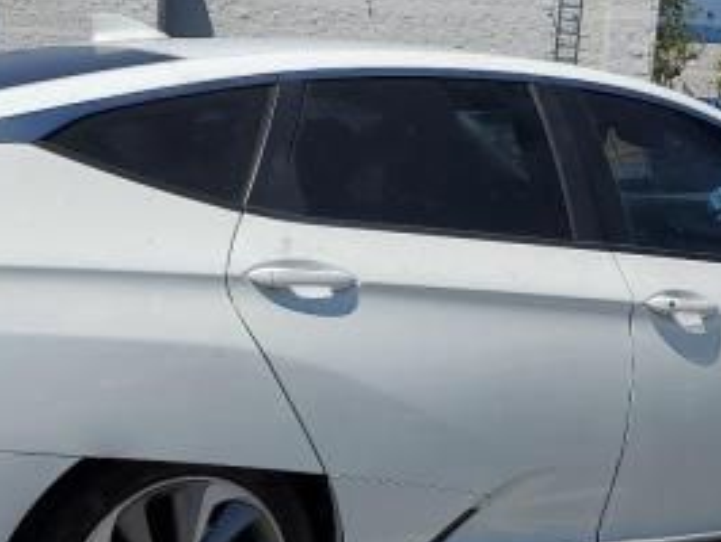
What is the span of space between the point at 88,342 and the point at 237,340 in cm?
34

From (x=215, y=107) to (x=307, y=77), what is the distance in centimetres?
28

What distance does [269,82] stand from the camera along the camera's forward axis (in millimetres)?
3408

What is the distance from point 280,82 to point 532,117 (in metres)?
0.77

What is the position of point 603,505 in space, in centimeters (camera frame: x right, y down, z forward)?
(64, 62, 385)

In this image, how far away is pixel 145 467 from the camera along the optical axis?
3.05 metres

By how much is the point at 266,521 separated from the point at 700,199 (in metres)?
1.68

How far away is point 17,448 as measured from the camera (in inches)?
113

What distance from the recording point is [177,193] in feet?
10.3

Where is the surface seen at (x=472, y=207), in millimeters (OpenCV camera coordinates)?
(276, -155, 3633)

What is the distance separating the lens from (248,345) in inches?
123

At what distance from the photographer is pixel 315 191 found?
336cm

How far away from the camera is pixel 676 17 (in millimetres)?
56717

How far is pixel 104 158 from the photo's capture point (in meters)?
3.09

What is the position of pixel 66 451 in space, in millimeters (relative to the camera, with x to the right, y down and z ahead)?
(-593, 363, 2914)

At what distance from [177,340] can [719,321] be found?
66.8 inches

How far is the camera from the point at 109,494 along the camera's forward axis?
3.01m

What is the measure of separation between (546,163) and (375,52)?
528 millimetres
